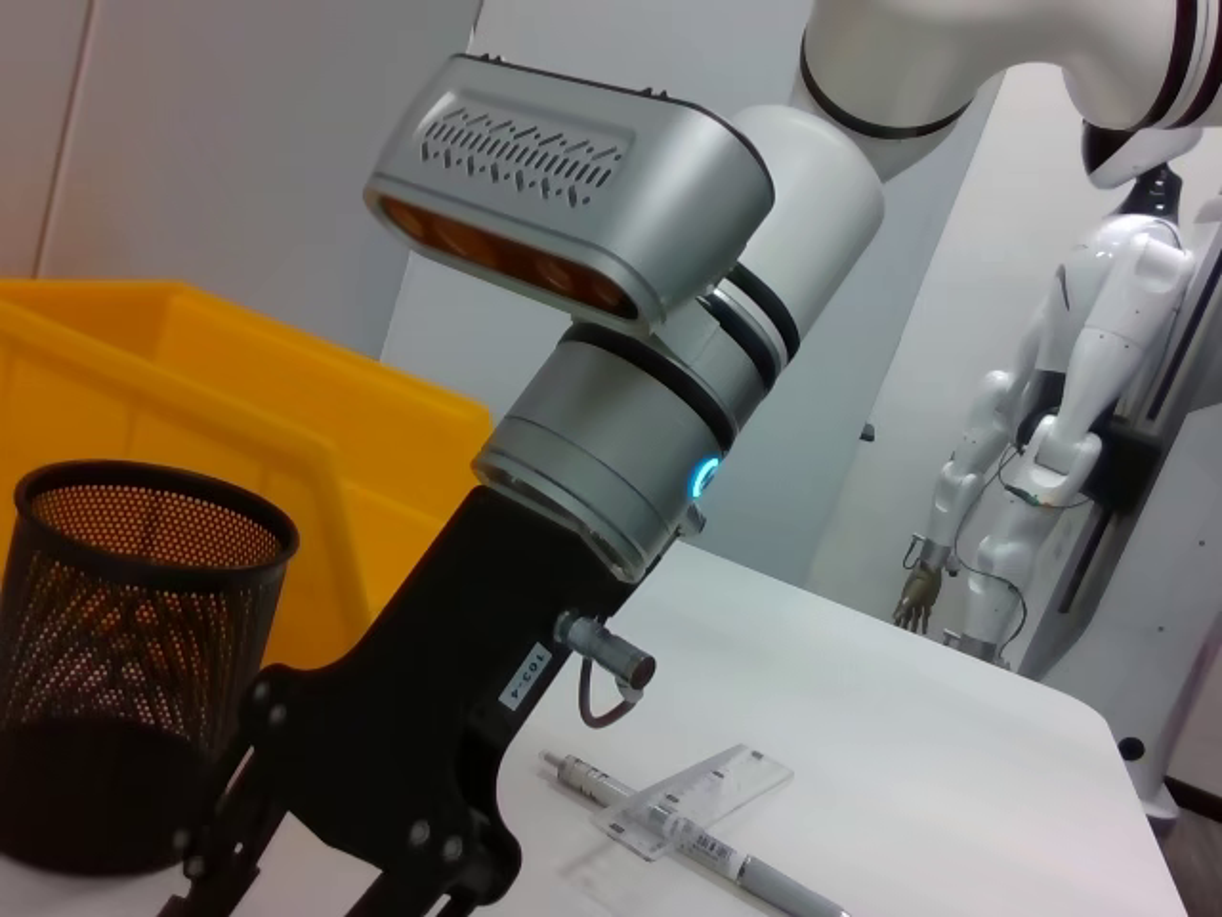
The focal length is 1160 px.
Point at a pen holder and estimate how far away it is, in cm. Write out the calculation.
Position in the image: (134, 650)
Endpoints: (105, 875), (164, 467)
Span in the image = √((164 − 105)² + (875 − 467)²) = 412 px
Real span ≈ 13.0 cm
Depth = focal length × real span ÷ span in the image = 1160 × 13.0 ÷ 412 = 36.6 cm
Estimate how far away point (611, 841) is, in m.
0.459
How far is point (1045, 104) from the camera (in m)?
2.523
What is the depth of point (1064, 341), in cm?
202.0
